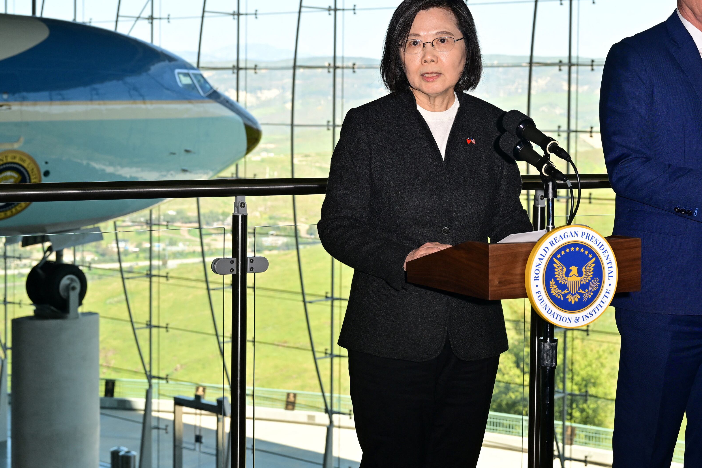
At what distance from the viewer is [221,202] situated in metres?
16.6

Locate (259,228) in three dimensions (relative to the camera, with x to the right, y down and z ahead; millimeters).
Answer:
(-203, -13, 2406)

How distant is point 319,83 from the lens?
15478mm

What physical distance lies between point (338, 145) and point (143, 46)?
8427mm

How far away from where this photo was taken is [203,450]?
287 cm

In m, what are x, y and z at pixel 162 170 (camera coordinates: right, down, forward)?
(-1.80, -0.61, 10.33)

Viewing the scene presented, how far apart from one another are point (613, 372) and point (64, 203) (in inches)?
270

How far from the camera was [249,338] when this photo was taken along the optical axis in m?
2.47

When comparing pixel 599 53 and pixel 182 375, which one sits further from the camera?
pixel 599 53

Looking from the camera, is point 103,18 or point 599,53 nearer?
point 599,53

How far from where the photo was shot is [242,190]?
223cm

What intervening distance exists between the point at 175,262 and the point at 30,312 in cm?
96

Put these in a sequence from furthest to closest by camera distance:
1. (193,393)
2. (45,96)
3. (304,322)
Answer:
(304,322)
(45,96)
(193,393)

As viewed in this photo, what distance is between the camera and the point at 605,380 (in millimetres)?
3090

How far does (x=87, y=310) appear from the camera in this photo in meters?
4.00

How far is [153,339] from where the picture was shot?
6050 millimetres

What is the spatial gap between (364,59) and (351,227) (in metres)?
13.5

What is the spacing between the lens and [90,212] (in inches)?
401

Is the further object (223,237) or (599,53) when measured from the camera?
(599,53)

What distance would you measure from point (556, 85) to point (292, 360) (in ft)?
15.8

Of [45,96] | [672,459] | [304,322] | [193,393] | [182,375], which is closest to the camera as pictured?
[672,459]

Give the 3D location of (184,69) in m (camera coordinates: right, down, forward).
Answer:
(-1.58, -1.56, 10.24)

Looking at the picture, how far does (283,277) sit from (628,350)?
7.25m
